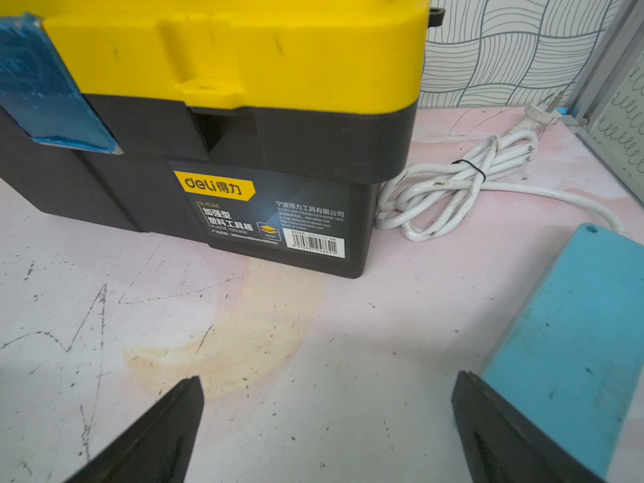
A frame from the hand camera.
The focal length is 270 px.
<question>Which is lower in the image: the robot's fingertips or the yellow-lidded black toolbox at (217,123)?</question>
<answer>In the image, the robot's fingertips appear lower than the yellow-lidded black toolbox at (217,123).</answer>
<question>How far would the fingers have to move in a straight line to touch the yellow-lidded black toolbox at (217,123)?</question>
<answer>Around 0.111 m, I'd say.</answer>
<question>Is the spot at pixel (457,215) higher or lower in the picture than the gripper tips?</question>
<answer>The spot at pixel (457,215) is higher in the picture.</answer>
